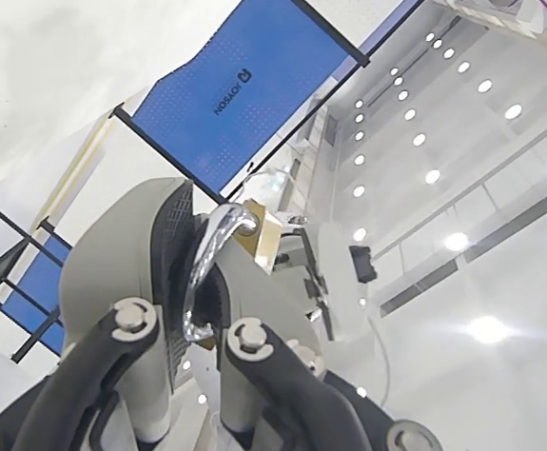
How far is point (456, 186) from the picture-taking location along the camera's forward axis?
8.206 m

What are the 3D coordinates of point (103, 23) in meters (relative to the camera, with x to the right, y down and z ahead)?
(-0.105, -0.127, 0.271)

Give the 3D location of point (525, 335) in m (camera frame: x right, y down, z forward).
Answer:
(3.241, 1.422, 6.316)

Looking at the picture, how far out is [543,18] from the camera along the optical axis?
7.529 metres

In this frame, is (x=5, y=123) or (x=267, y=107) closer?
(x=5, y=123)

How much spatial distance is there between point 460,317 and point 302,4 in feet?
17.954

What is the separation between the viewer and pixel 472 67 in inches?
358.43

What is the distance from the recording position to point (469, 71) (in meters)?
9.095

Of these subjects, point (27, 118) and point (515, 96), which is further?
point (515, 96)

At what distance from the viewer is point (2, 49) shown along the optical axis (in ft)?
0.619

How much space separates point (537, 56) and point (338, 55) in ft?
21.694

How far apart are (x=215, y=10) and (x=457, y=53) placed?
1008.1cm

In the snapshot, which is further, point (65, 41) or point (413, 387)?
point (413, 387)

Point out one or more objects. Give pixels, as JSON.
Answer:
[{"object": "silver shackle", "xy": [206, 266]}]

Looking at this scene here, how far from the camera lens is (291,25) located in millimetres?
3195

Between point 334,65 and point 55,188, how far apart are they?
9.078 feet

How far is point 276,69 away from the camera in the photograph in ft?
11.003

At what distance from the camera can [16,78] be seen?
22.6 cm
